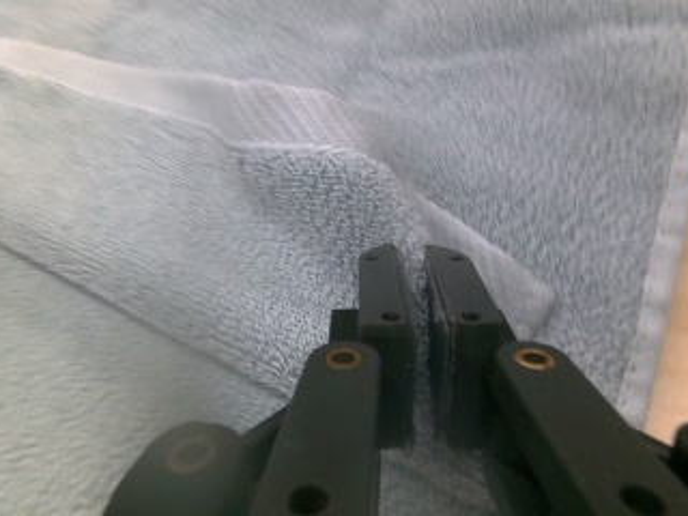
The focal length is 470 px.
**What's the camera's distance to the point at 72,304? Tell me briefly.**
Measured from the camera, the point at 72,304 is 142 millimeters away.

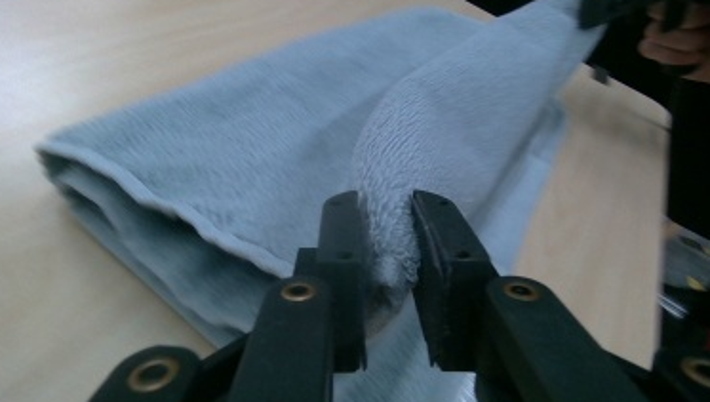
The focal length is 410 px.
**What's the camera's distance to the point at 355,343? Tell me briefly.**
Measured from the camera, the point at 355,343 is 77 millimeters away.

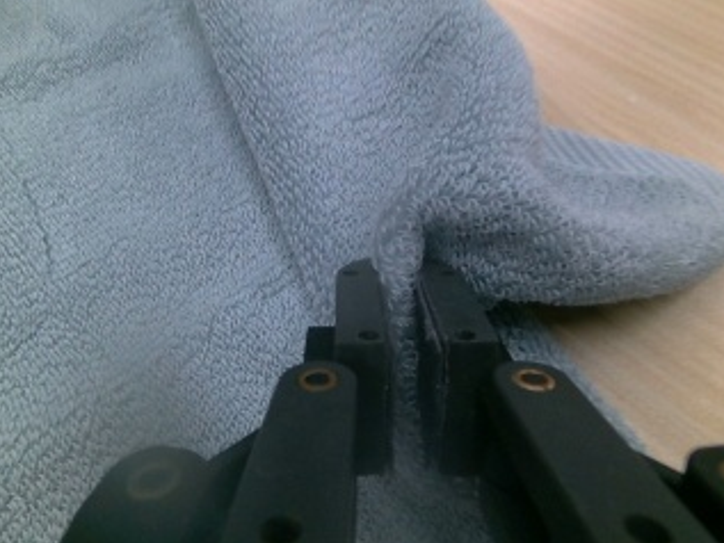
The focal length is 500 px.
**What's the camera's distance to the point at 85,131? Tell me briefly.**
Measured from the camera, the point at 85,131 is 172 millimeters away.

